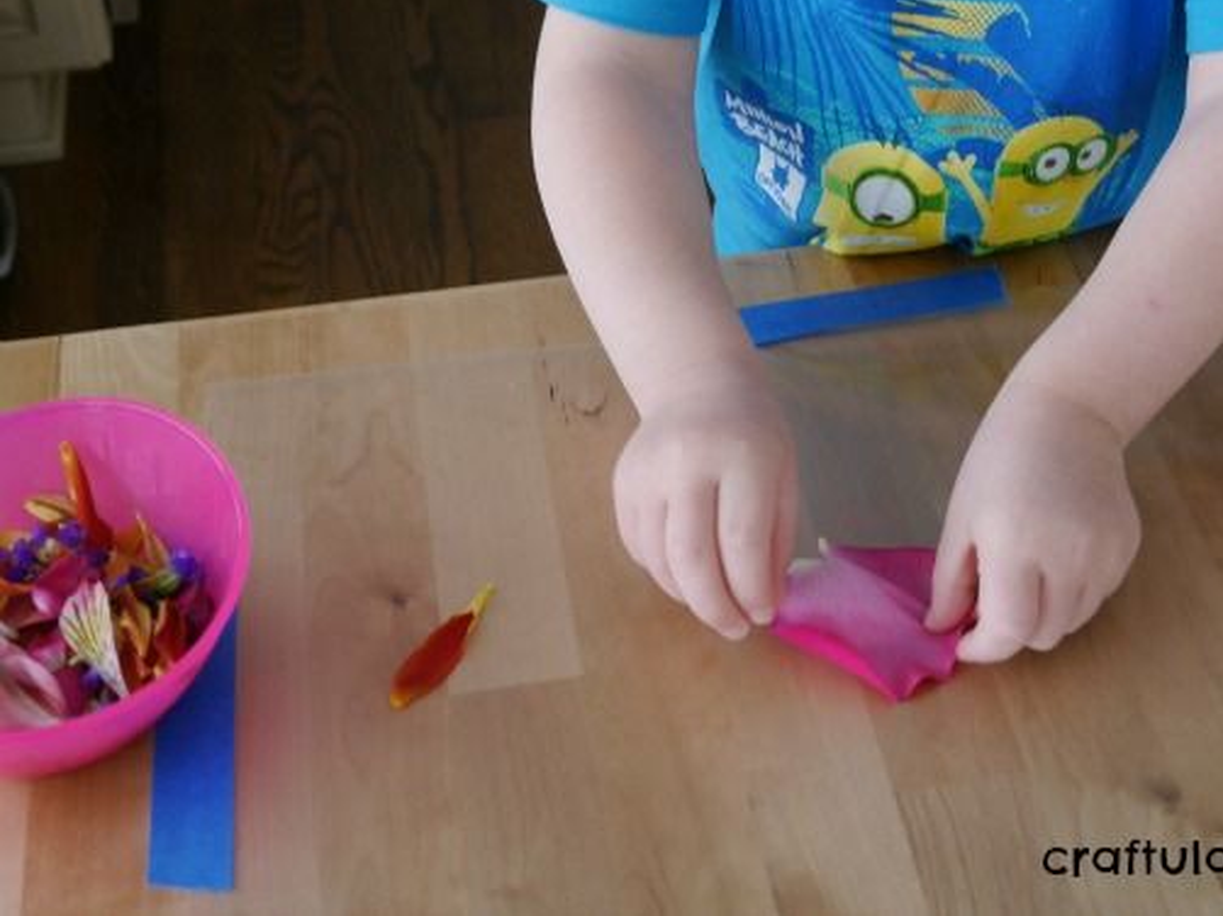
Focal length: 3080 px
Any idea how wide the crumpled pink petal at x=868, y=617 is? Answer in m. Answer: Approx. 0.059 meters
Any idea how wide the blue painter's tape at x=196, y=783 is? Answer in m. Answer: Approx. 0.024 meters
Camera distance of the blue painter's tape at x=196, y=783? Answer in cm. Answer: Approx. 93.9 centimeters
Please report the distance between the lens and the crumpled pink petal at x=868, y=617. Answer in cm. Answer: Approx. 96.9 centimeters
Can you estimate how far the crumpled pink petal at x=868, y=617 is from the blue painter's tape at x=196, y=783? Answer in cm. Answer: Approx. 21.4 centimeters
